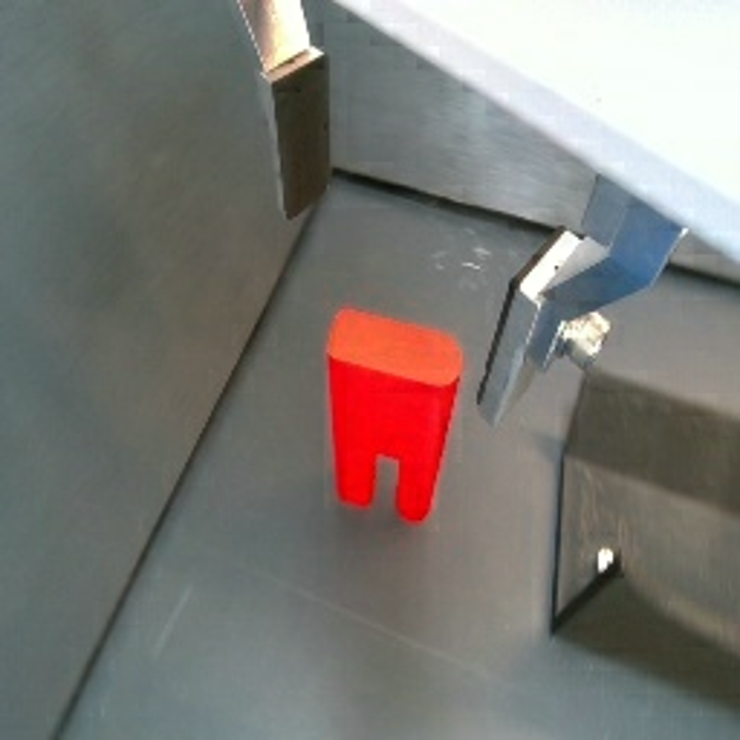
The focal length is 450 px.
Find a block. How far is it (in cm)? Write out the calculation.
Location: (385, 414)
Opposite edges: (331, 404), (449, 430)
Size in pixels = √((449 − 331)² + (430 − 404)²) = 121 px
Actual size ≈ 5.2 cm
Distance = focal length × actual size ÷ size in pixels = 450 × 5.2 ÷ 121 = 19.3 cm
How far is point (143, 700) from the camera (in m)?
0.213
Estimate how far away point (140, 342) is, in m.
0.249
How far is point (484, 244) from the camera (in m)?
0.355
